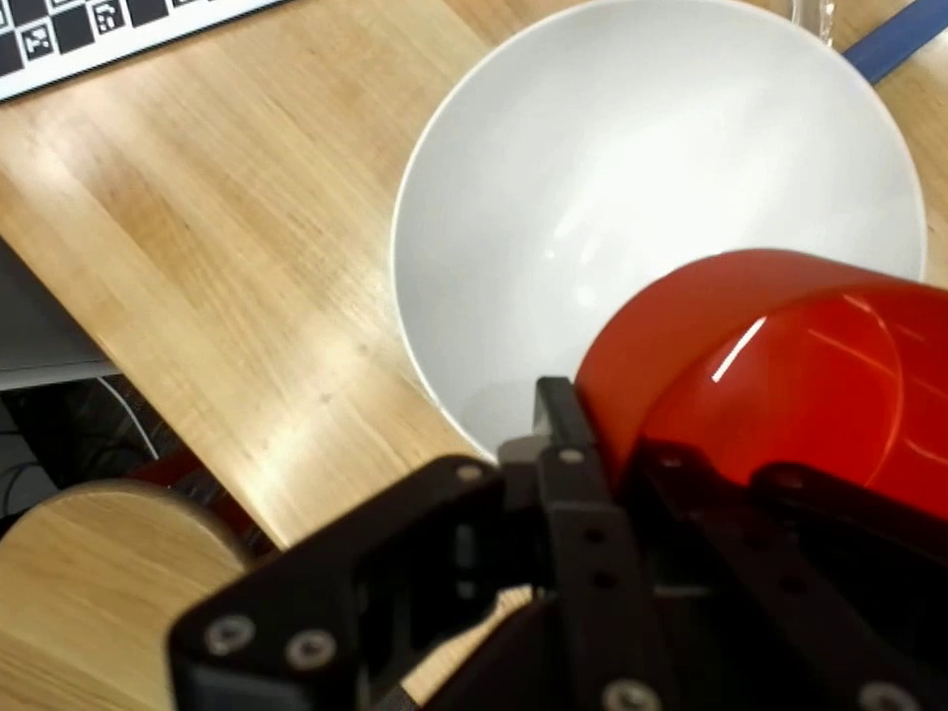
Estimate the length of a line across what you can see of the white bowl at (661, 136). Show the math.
Real size ≈ 17.4 cm
Opposite edges: (394, 288), (872, 90)
Apparent size = √((872 − 394)² + (288 − 90)²) = 517 px
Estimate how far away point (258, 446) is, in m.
0.355
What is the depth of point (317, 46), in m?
0.335
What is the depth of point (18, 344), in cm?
56.5
